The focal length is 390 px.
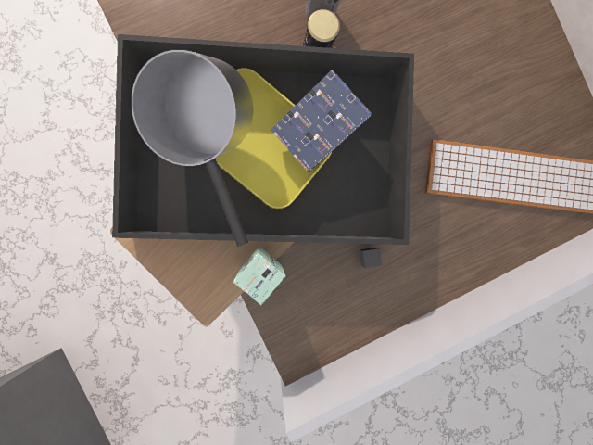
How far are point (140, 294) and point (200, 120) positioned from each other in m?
0.934

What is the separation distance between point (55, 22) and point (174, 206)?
3.646 ft

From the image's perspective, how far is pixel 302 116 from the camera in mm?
835

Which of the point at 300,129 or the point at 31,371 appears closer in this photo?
the point at 300,129

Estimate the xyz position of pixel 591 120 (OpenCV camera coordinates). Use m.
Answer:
(0.740, -0.257, 0.989)

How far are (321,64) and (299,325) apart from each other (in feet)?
1.959

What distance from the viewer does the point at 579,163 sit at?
0.969 m

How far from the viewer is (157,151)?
744mm

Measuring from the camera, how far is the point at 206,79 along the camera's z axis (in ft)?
2.599

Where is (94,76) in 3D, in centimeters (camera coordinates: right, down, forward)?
(-76.2, -55.2, 149.3)

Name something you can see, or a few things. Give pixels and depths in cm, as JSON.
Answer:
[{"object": "pot", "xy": [194, 115], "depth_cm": 82.0}, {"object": "book", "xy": [321, 120], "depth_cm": 83.0}, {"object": "cube", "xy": [370, 258], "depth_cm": 90.3}, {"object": "can", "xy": [321, 30], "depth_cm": 80.6}]

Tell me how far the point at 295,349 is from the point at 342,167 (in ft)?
1.459

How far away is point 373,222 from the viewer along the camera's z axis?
939mm

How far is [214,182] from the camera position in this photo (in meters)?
0.730

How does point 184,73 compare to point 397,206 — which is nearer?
point 184,73

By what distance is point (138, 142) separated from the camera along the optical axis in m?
0.889

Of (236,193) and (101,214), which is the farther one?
(101,214)

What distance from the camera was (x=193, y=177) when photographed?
0.903 meters
